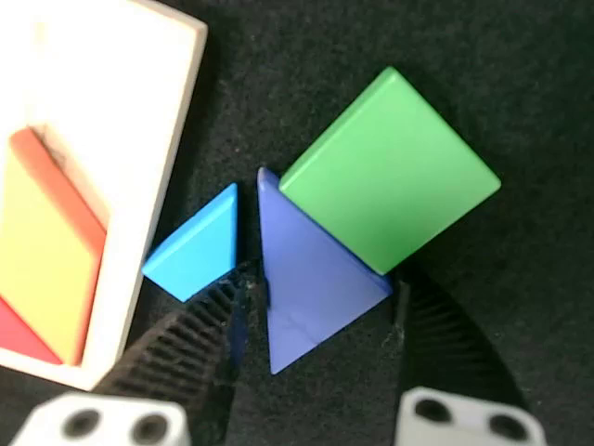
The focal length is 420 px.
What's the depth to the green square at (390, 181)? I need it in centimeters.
The camera is 9.2 centimeters from the green square at (390, 181).
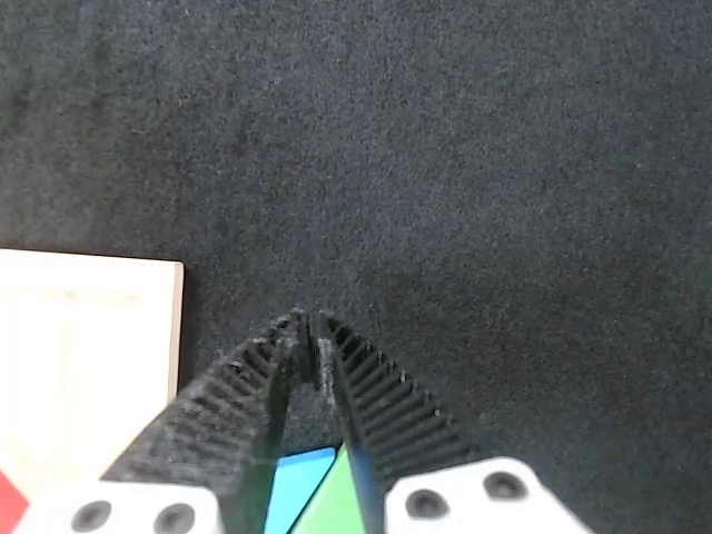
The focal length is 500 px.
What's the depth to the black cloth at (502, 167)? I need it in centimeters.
The camera is 15.7 centimeters from the black cloth at (502, 167).
